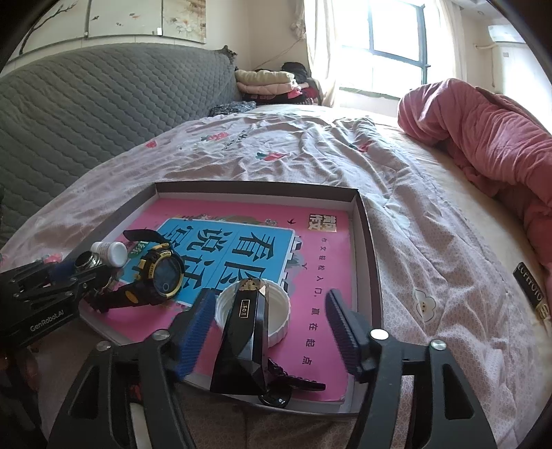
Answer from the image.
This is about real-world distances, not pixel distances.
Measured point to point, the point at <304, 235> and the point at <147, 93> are 102.9 cm apart.
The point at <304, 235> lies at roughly 21.7 cm from the camera.
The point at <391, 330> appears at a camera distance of 11.6 cm.
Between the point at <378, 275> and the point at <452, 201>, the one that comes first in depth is the point at <378, 275>.
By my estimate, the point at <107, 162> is 52.5 cm from the camera.
